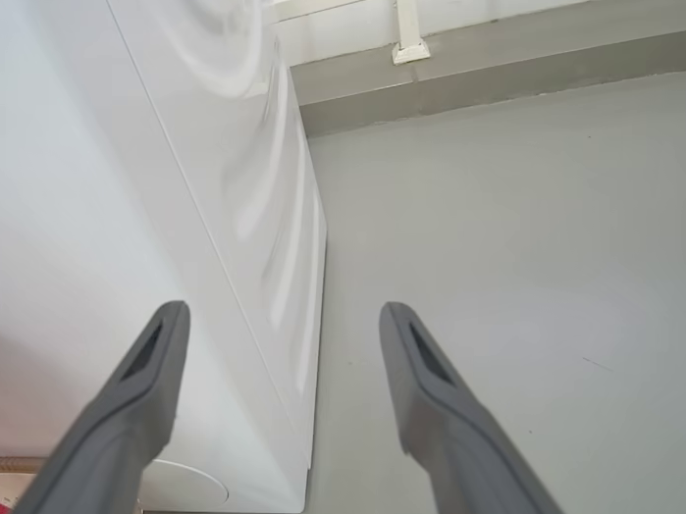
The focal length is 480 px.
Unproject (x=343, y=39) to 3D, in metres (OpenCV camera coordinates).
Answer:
(-0.002, -0.435, 0.962)

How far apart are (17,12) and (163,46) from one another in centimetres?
9.6

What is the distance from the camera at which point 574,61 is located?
33.73 inches

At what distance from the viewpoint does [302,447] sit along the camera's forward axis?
413mm

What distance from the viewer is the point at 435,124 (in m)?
0.875

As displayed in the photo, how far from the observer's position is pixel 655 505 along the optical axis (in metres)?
0.392

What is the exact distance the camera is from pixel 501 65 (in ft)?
2.832

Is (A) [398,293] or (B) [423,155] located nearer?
(A) [398,293]

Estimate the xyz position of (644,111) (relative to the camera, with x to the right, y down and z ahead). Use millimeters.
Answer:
(441, -217, 776)

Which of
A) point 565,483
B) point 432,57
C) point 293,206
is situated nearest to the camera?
point 565,483

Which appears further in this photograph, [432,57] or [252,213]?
[432,57]

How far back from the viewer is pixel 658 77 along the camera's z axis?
84.1 cm

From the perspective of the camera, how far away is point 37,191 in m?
0.186

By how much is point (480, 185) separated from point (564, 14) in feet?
1.599

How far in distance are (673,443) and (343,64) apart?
81.0cm

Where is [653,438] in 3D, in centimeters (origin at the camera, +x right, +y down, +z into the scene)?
(24.5, 14.6, 43.0)

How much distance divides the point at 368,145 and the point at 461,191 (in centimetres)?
21.6

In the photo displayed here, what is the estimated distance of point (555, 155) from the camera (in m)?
0.741

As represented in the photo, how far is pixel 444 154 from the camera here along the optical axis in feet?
2.623

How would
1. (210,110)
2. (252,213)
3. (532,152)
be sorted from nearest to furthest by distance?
(210,110)
(252,213)
(532,152)

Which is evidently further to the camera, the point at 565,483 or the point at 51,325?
the point at 565,483

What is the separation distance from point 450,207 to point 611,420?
1.094ft

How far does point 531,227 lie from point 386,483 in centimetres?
36.6
